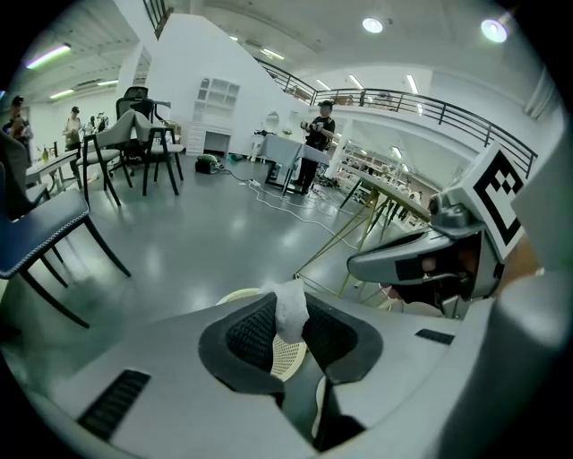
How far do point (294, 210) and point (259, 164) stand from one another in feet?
8.484

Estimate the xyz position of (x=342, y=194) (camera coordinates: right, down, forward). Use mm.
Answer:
(1709, -951, 3858)

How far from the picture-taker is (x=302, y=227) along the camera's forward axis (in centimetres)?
143.0

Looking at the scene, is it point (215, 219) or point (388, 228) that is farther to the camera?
point (388, 228)

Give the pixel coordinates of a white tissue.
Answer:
(291, 309)

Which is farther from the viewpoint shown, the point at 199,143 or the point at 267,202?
the point at 199,143

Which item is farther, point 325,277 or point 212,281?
point 325,277

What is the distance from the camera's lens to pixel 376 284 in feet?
3.388

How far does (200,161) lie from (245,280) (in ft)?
6.592

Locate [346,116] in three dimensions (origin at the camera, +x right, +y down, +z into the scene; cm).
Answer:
(222.2, -404.1, 395.1)

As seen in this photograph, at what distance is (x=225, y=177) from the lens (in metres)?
1.968

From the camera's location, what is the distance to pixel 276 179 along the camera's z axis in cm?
269.3

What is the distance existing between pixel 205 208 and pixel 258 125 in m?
3.735

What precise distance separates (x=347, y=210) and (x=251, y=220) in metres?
2.082

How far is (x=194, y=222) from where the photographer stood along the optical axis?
0.967 m

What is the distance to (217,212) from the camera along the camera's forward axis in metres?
1.166

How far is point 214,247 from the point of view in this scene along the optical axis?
84.4 centimetres

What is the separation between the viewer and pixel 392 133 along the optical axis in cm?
318.7
